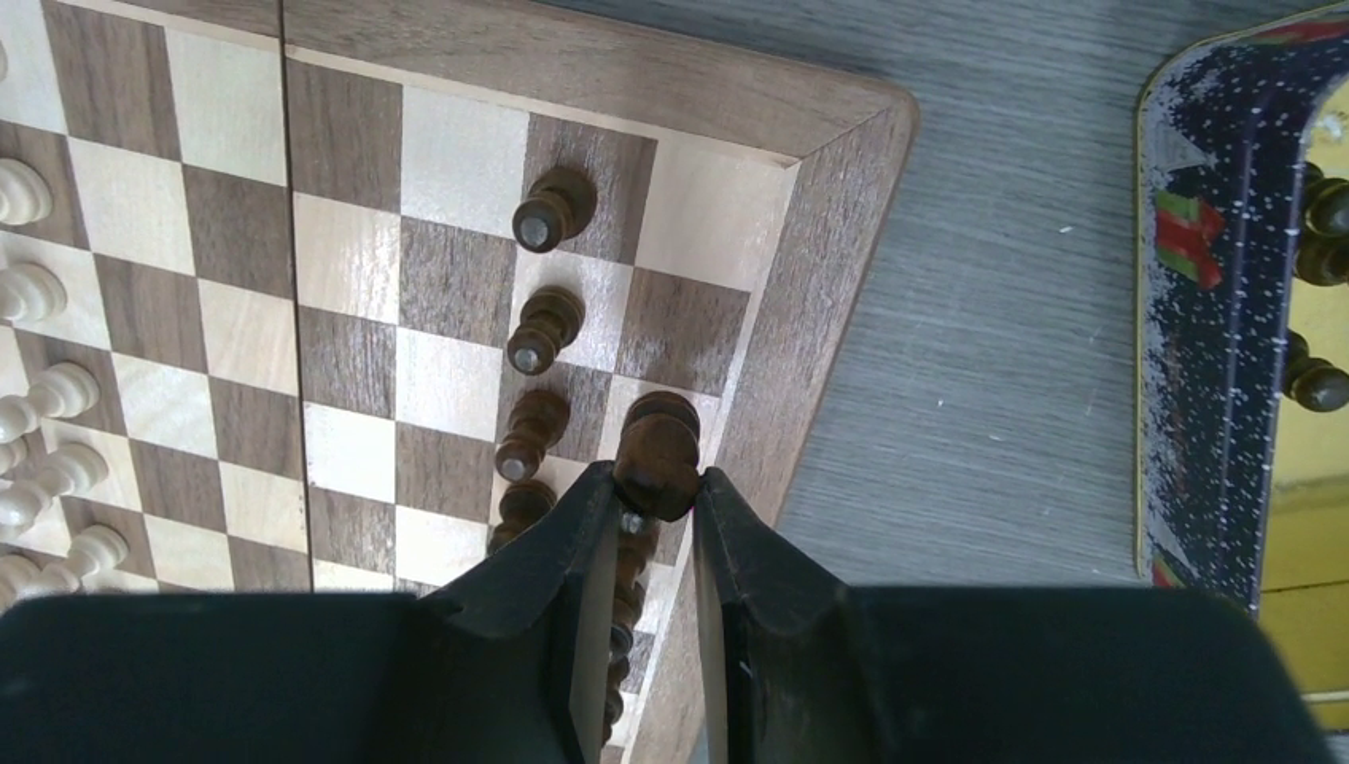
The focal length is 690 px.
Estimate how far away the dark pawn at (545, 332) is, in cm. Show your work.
Real size ≈ 1.4 cm
Opposite edges: (520, 316), (565, 346)
Size in the image = sqrt((565 - 520)^2 + (346 - 316)^2) = 54 px
Depth = focal length * real size / size in the image = 690 * 1.4 / 54 = 17.9 cm
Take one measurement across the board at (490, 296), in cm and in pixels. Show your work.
Real size ≈ 21.5 cm
Opposite edges: (72, 296), (855, 296)
Size in the image = 855 - 72 = 783 px
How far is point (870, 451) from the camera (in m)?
0.217
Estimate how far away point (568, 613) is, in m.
0.070
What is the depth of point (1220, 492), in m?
0.159
